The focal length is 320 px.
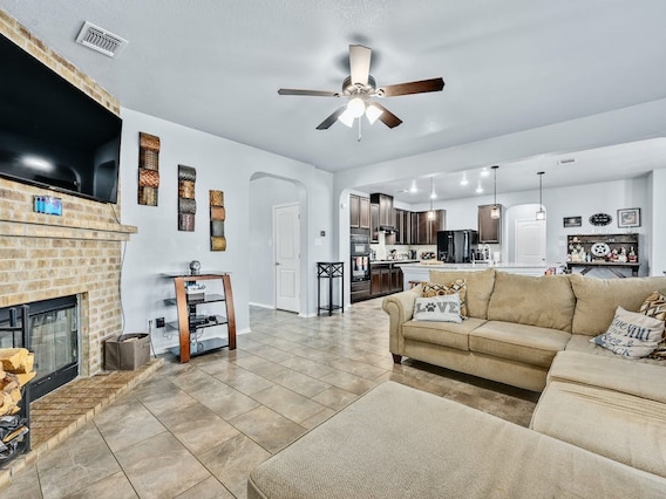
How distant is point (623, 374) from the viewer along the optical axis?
1839 mm

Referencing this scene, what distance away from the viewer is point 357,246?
22.5ft

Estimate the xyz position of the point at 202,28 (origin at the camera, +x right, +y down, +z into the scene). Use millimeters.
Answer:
(-848, -1435, 2080)

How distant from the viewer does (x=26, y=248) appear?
7.17 feet

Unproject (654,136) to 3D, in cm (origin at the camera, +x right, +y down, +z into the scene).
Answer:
(319, -112, 317)

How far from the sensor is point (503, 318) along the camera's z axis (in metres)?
3.11

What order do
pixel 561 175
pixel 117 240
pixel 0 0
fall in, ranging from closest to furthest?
pixel 0 0
pixel 117 240
pixel 561 175

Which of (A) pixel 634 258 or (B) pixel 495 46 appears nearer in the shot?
(B) pixel 495 46

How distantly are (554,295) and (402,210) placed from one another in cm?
625

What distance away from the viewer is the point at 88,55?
238cm

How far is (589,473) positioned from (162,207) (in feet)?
12.9

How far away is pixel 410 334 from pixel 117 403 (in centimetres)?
252

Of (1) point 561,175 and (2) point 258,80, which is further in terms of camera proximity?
(1) point 561,175

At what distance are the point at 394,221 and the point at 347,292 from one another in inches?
119

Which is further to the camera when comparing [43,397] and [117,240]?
[117,240]

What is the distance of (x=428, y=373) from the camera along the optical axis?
10.1ft

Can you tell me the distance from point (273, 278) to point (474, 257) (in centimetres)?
534

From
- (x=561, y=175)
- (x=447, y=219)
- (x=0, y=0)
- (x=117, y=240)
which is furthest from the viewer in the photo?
(x=447, y=219)

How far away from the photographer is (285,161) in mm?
4985

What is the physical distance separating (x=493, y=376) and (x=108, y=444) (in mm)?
2805

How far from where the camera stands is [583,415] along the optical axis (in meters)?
1.45

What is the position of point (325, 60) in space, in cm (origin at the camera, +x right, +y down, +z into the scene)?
(-6, -143, 242)

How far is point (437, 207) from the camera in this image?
9225 millimetres
